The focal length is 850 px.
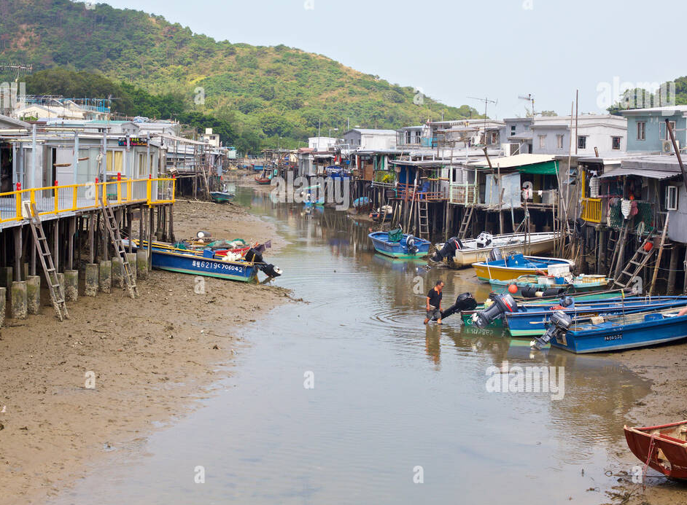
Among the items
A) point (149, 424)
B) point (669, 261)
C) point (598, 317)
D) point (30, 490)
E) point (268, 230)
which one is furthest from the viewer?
point (268, 230)

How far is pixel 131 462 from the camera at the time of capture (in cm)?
1365

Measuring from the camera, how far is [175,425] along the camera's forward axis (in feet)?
50.8

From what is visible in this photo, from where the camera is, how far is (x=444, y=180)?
161ft

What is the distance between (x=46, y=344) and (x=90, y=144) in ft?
36.3

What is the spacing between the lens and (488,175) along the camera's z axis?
45860 mm

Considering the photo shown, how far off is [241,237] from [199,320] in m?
21.2

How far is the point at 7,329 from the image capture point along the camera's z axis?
1945 centimetres

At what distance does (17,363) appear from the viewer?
56.5 feet

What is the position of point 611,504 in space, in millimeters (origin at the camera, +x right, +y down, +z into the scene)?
(4005, 3771, 12993)

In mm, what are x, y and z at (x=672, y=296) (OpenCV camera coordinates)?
(9381, 1238, 24632)

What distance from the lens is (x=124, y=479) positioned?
42.7 ft

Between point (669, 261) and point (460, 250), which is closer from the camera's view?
point (669, 261)

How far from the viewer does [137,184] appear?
100 feet

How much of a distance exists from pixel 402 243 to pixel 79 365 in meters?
24.8

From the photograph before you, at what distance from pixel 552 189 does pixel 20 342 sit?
103 ft

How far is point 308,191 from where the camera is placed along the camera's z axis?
77.4 meters

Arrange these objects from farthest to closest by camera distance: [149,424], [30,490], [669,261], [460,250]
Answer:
[460,250] → [669,261] → [149,424] → [30,490]

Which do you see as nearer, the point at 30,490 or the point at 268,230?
the point at 30,490

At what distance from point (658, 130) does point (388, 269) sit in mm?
13315

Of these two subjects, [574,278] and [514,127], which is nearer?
[574,278]

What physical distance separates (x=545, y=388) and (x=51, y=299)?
12733 millimetres

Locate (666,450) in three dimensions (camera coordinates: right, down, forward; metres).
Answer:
(4.83, 2.96, 13.00)
